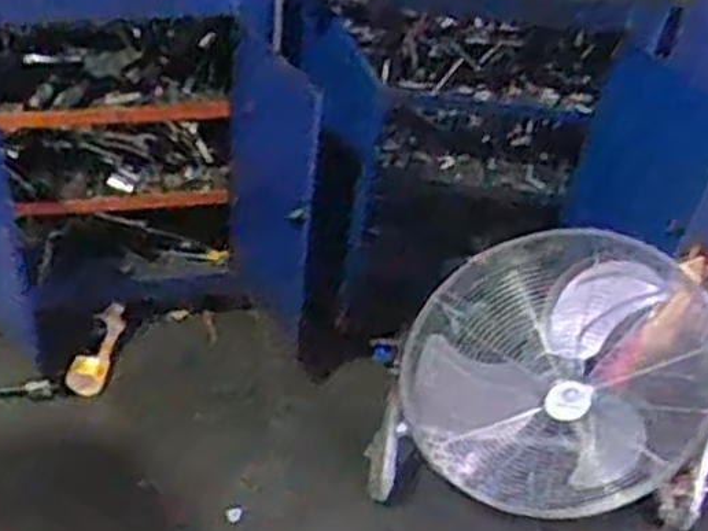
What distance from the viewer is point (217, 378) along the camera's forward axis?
6.883ft

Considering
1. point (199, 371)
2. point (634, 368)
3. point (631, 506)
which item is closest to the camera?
point (634, 368)

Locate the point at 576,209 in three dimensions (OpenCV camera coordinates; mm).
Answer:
(496, -126, 2218)

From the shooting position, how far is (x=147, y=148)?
6.354ft

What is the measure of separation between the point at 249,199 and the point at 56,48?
0.48m

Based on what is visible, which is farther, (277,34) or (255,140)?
(255,140)

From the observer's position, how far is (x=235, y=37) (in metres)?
1.74

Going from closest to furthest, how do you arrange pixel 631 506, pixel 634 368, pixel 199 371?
pixel 634 368, pixel 631 506, pixel 199 371

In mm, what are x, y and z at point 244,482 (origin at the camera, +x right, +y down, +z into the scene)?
(-210, 418, 1888)

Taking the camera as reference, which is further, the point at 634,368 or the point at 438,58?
the point at 438,58

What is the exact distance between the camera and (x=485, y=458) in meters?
1.82

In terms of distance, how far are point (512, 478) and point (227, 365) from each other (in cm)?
65.3

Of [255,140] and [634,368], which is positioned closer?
[634,368]

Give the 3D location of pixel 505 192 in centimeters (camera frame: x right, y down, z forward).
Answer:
(33.2, -16.0, 217.1)

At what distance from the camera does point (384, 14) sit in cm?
180.7

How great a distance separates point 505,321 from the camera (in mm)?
1698

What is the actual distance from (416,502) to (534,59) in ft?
3.07

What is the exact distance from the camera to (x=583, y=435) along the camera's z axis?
1761 millimetres

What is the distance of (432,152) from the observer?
2113 mm

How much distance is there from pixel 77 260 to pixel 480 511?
3.134 feet

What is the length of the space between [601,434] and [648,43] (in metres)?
0.72

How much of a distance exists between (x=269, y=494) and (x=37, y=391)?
513 mm

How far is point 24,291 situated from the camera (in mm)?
1984
